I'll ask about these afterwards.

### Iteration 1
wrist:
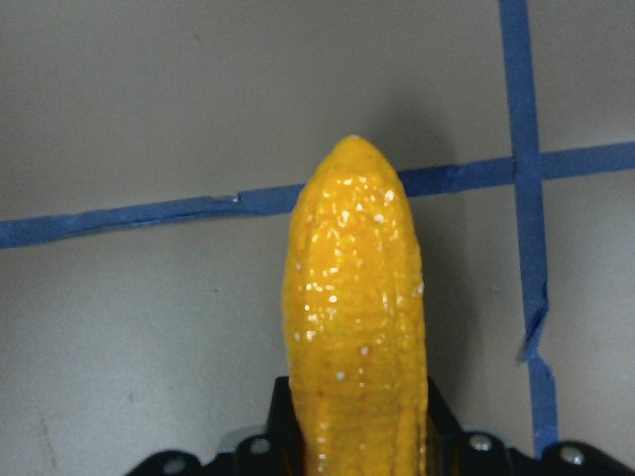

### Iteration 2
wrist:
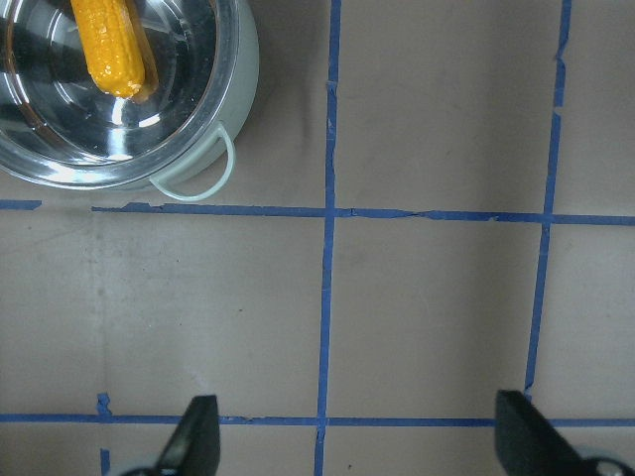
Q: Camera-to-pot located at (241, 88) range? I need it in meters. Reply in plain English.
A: The pot located at (241, 88) is at a depth of 0.378 meters.
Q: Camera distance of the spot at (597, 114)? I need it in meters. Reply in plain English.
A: The distance between the lens and the spot at (597, 114) is 0.483 meters.
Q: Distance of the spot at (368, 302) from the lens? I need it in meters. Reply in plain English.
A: The camera sees the spot at (368, 302) at a depth of 0.502 meters.
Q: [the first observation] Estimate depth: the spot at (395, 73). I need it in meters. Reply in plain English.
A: The camera sees the spot at (395, 73) at a depth of 0.164 meters.
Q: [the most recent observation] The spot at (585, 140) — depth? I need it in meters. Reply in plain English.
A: The spot at (585, 140) is at a depth of 0.486 meters.
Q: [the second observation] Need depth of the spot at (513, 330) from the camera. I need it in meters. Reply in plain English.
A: Relative to the camera, the spot at (513, 330) sits at a depth of 0.512 meters.
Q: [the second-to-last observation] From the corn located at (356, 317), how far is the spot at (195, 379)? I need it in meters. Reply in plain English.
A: The straight-line distance between the corn located at (356, 317) and the spot at (195, 379) is 0.081 meters.
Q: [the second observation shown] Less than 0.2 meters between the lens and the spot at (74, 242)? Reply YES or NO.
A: NO
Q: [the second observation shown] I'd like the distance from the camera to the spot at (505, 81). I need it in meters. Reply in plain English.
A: The estimated depth of the spot at (505, 81) from the camera is 0.474 meters.
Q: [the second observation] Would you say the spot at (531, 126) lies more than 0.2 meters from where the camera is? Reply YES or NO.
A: YES
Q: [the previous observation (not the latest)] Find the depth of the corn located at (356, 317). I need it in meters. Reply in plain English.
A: From the lens, the corn located at (356, 317) is about 0.127 meters away.
